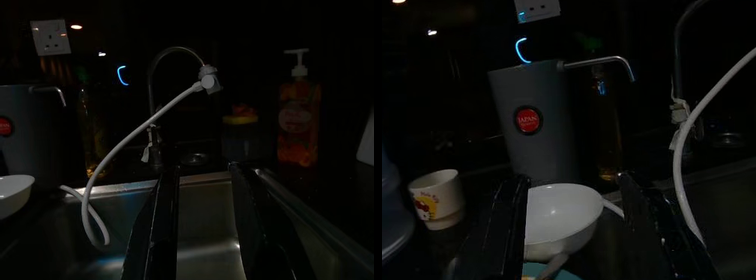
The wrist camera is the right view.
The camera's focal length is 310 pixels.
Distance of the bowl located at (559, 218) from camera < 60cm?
Yes.
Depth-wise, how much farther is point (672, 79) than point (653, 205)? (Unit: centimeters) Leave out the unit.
52.4
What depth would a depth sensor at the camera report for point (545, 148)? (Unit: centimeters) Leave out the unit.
49.1
